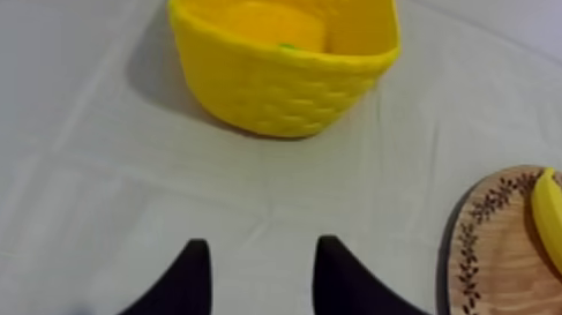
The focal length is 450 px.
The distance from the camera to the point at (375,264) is 14.3 inches.
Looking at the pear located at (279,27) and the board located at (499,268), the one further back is the pear.
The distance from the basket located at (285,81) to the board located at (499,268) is 10.3 inches.
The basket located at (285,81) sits 13.4 inches from the camera.
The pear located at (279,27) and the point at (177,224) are 10.7 inches apart.
